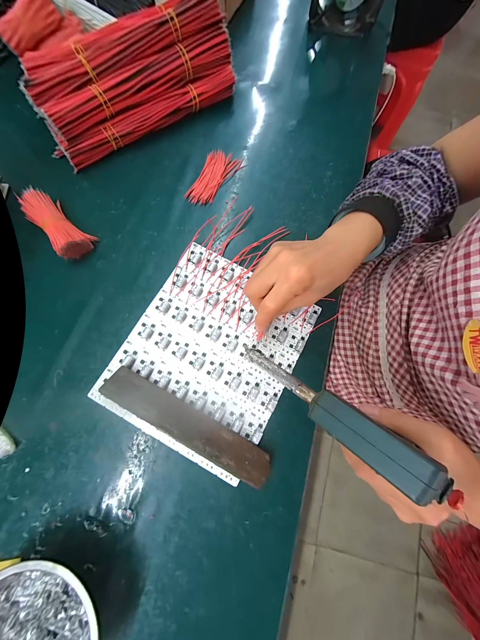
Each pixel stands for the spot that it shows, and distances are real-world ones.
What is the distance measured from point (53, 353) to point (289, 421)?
0.304m

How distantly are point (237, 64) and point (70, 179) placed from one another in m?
0.351

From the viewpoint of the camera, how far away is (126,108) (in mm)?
316

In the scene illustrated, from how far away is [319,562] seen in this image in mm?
816

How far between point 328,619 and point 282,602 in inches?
39.86

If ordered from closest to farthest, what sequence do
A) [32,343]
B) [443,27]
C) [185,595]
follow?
[185,595], [32,343], [443,27]

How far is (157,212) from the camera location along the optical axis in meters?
0.326

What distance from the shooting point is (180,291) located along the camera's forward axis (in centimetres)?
29.5

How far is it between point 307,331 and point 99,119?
41.7cm

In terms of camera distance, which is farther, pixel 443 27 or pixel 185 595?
pixel 443 27

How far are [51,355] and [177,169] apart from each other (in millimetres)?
322

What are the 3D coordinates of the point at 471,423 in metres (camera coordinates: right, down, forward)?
(0.208, 0.093, 0.192)

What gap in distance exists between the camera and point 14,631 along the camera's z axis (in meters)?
0.203

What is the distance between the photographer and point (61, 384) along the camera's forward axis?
26.2 cm

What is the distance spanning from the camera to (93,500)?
237 millimetres

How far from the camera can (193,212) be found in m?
0.328

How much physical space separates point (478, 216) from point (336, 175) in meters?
0.218

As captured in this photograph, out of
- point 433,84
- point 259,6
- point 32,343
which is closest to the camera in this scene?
point 32,343

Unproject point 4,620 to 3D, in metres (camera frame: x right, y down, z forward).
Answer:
(-0.219, 0.281, 0.202)

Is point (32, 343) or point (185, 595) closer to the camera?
point (185, 595)

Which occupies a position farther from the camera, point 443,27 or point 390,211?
point 443,27

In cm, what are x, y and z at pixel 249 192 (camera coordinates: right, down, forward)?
(1.5, -19.5, 33.3)

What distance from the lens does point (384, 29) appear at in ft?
1.346
